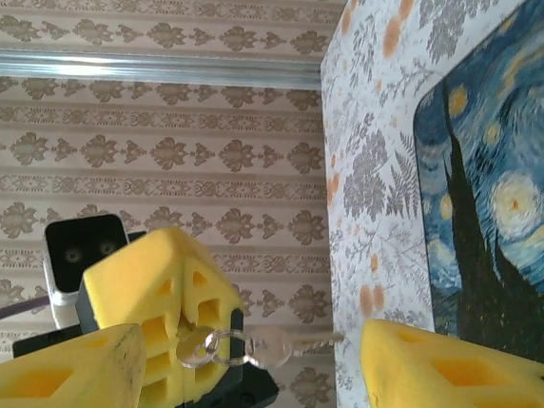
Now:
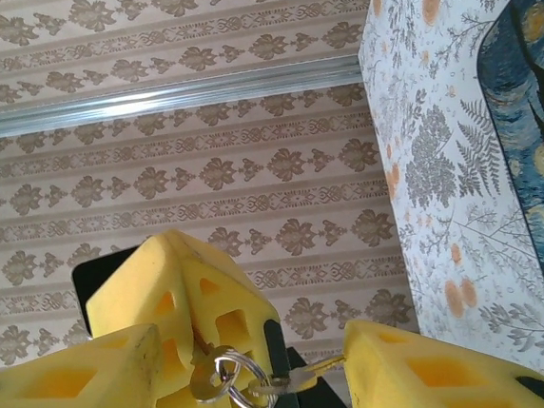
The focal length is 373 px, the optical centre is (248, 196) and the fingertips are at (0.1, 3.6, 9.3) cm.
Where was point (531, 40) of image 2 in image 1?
[452, 114]
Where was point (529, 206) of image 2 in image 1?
[430, 239]
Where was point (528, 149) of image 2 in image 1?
[437, 195]
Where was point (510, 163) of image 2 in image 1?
[423, 202]
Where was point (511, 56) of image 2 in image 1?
[438, 119]
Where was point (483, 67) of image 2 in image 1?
[418, 120]
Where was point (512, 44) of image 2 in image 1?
[440, 110]
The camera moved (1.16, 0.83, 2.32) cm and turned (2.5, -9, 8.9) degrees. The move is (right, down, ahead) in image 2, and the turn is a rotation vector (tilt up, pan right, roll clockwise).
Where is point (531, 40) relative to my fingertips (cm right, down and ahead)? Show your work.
Same point in image 1: (452, 114)
Lens distortion: small
With the camera's turn undone = (452, 114) rotated by (-2.5, 9, -8.9) degrees = (517, 85)
Parallax in y = 85 - 40 = 45 px
Pixels from centre = 85 - 196 = -111 px
Depth = (focal length × move down - pixels from centre × move ahead) / parallax = (373 × 0.83 - (-111) × 2.32) / 45 = (309.59 - (-257.52)) / 45 = 567.11 / 45 = 12.6 cm
Right of the camera ≈ 9.7 cm
Down from the camera ≈ -5.4 cm
Offset = (right, down, depth) - fingertips = (9.7, -5.4, 12.6) - (0.1, 3.6, 9.3) = (9.6, -9.0, 3.3) cm
Between the fingers? no
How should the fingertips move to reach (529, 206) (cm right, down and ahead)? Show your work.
Same point in image 1: (430, 239)
Lens distortion: small
With the camera's turn undone = (430, 239) rotated by (-2.5, 9, -8.9) degrees = (517, 224)
Parallax in y = 224 - 206 = 18 px
Pixels from centre = 224 - 196 = 28 px
Depth = (focal length × move down - pixels from centre × move ahead) / parallax = (373 × 0.83 - 28 × 2.32) / 18 = (309.59 - 64.96) / 18 = 244.63 / 18 = 13.6 cm
Right of the camera ≈ 10.4 cm
Down from the camera ≈ 0.4 cm
Offset = (right, down, depth) - fingertips = (10.4, 0.4, 13.6) - (0.1, 3.6, 9.3) = (10.3, -3.2, 4.3) cm
Between the fingers? no
